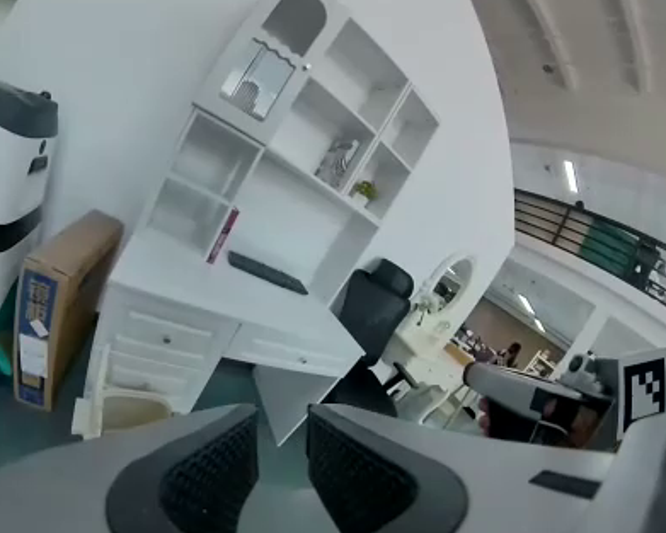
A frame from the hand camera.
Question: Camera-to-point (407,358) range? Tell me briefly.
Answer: Looks like 1.73 m.

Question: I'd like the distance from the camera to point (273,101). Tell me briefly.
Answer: I'd say 0.83 m.

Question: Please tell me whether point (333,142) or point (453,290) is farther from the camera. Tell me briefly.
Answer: The more distant is point (453,290).

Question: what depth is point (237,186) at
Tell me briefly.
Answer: I'd say 0.95 m.

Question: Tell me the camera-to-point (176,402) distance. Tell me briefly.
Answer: Roughly 0.76 m from the viewpoint.

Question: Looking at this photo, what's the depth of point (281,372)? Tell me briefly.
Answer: 1.46 m.

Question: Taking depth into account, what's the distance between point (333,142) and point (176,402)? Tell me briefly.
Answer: It's about 1.40 m.

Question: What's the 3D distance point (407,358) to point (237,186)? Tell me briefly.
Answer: That's roughly 1.53 m.

